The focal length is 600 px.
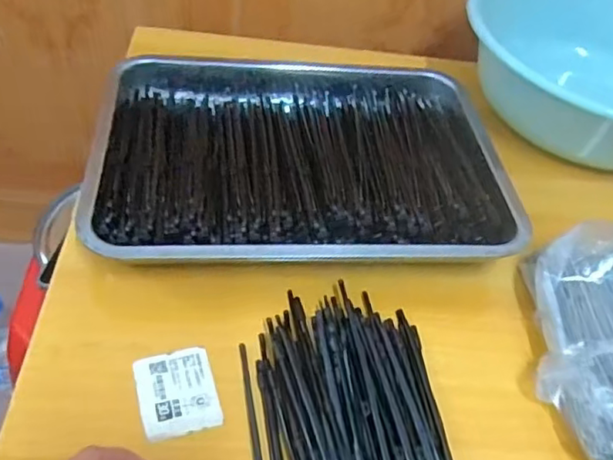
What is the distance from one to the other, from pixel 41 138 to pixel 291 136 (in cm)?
54.1

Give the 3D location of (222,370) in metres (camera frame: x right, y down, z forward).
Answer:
(-0.057, 0.096, 0.412)

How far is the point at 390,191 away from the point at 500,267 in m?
0.111

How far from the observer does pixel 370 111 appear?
1.960 ft

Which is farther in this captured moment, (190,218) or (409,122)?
(409,122)

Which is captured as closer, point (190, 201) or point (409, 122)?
point (190, 201)

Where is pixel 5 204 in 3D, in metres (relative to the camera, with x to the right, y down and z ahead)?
(-0.511, -0.044, 1.024)

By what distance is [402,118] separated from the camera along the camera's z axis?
1.926 ft

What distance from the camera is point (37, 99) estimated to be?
875 millimetres

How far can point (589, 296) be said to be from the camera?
448 millimetres

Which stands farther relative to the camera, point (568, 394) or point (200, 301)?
point (200, 301)

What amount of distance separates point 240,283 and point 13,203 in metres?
0.724

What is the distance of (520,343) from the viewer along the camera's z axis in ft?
1.497

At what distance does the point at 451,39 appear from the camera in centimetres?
76.8

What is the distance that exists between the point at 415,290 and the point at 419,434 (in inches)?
5.00

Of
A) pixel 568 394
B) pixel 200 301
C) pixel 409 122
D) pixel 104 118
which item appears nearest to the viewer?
pixel 568 394

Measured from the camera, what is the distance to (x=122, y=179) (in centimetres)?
48.6

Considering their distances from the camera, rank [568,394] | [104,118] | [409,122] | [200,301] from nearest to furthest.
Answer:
[568,394]
[200,301]
[104,118]
[409,122]

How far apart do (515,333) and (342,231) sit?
0.154m

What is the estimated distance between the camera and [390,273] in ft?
1.587

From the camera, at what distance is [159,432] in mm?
378

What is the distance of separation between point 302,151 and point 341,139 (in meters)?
0.041

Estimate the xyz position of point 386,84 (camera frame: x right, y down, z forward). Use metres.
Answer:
(0.084, -0.152, 0.629)
